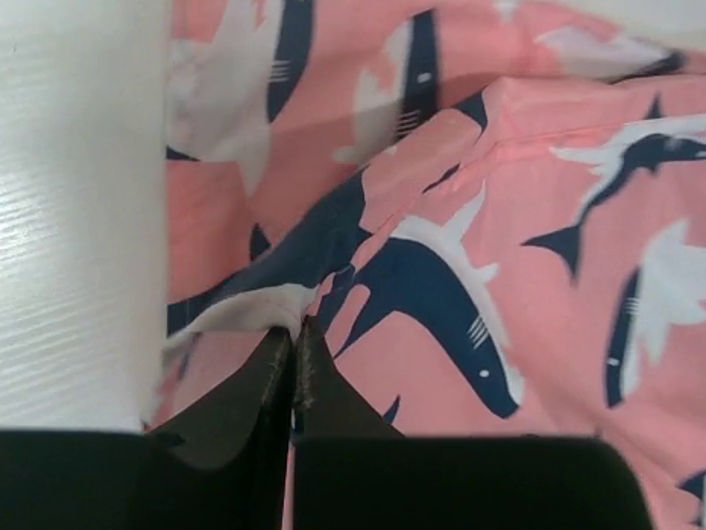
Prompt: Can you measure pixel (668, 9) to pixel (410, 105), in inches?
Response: Approx. 6.5 in

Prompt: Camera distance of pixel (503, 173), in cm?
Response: Approx. 29.1 cm

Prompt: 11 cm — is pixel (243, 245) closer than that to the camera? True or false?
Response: False

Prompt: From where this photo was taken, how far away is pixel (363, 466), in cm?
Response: Approx. 3.3 cm

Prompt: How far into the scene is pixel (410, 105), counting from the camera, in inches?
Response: Approx. 10.5 in

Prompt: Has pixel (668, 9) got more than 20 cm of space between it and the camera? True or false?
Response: True

